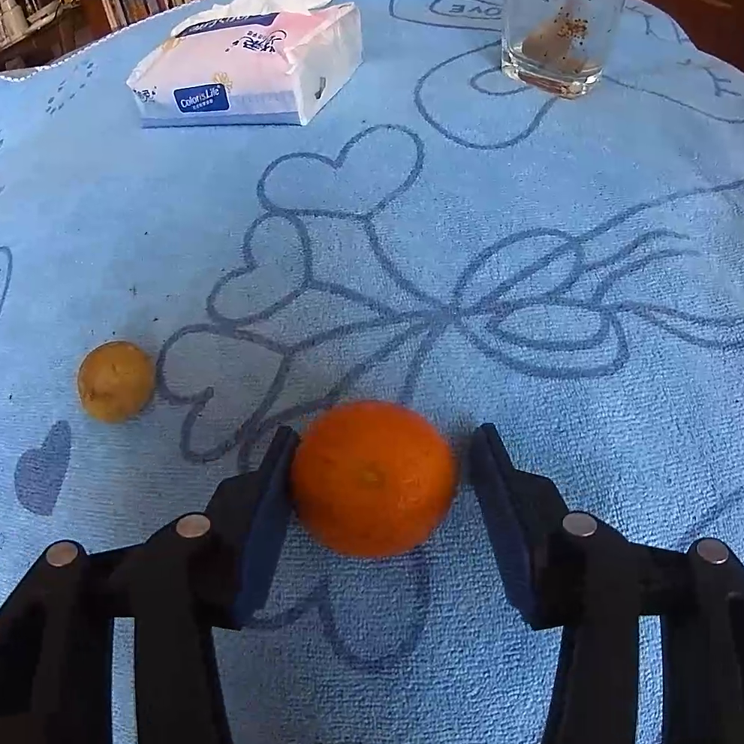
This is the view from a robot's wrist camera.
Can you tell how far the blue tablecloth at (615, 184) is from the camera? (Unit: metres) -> It's 0.180 m away.
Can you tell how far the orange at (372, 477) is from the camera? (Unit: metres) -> It's 0.096 m away.
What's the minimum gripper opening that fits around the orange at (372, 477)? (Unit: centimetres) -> Probably around 3.9 cm.
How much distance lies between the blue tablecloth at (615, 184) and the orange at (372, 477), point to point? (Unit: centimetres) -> Roughly 16.3 cm in a straight line.
